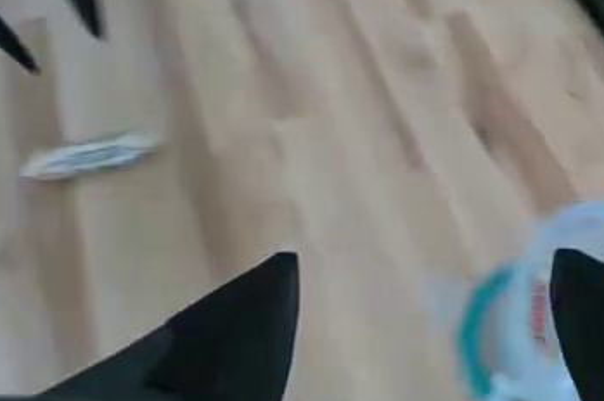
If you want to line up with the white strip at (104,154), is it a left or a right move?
left
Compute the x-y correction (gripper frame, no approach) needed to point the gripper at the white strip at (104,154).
left by 182 mm; down by 53 mm
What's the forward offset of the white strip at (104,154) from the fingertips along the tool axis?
242 mm
